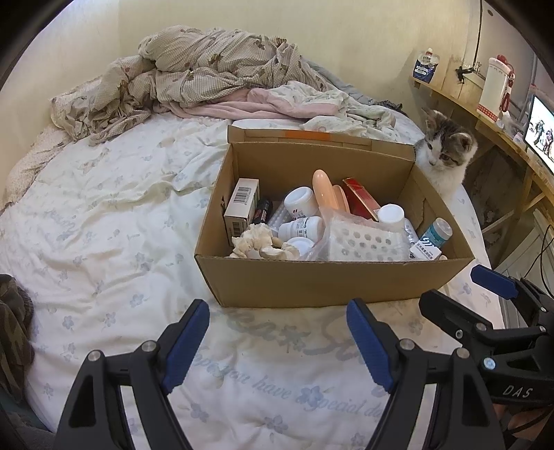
Query: Any idea how far the spot at pixel (320,303) is from the spot at pixel (221,330)? I need it in metres. Use a full sentence.
Result: The estimated distance from the spot at pixel (221,330) to the spot at pixel (320,303) is 0.109 m.
Query: From the camera's point of view, how much farther is the spot at pixel (164,253) than the spot at pixel (221,330)? I need it in metres. Use a full sentence.
Result: The spot at pixel (164,253) sits deeper in the scene than the spot at pixel (221,330), by 0.050 m.
Query: Give me the depth of the spot at pixel (105,285). I need it in metres. Use a full sentence.
Result: Looking through the camera, the spot at pixel (105,285) is about 0.222 m away.
Query: Q: distance between the spot at pixel (291,249) and the spot at pixel (106,291)? I need it in metres. Use a full sentence.
Result: Between the spot at pixel (291,249) and the spot at pixel (106,291), the distance is 0.256 m.
